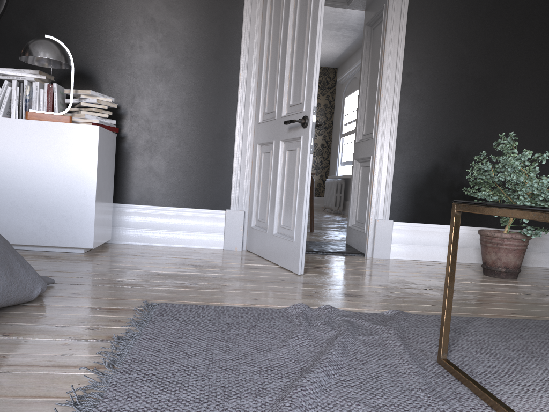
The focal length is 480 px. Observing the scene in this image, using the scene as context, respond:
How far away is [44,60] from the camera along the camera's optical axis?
3382 mm

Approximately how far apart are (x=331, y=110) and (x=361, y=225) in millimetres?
9176

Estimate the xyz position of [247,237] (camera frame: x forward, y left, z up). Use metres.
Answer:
(4.03, 0.23, -0.19)

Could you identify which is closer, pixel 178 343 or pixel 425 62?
pixel 178 343

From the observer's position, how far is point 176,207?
13.0 feet

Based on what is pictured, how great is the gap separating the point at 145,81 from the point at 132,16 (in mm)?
516

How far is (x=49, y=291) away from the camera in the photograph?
2.22m

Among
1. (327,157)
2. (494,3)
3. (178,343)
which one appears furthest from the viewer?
(327,157)

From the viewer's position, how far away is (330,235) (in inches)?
233

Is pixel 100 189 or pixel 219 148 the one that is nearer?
pixel 100 189

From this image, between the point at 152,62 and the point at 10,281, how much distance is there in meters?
2.51

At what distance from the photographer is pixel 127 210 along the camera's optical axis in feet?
12.8

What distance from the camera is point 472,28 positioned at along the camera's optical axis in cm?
415

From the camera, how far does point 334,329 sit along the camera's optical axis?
1914 millimetres

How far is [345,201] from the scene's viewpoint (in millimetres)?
11315

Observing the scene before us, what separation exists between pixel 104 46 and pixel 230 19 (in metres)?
1.04

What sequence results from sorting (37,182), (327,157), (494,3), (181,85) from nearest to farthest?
(37,182)
(181,85)
(494,3)
(327,157)

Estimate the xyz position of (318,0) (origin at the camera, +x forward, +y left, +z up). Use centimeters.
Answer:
(296, -28, 134)

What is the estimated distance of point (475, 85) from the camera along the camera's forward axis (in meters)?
4.19

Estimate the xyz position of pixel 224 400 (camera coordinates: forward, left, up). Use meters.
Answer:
(1.23, 0.13, -0.48)

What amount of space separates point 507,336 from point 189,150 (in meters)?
2.77

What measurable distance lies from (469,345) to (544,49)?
3525 millimetres

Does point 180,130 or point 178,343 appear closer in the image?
point 178,343
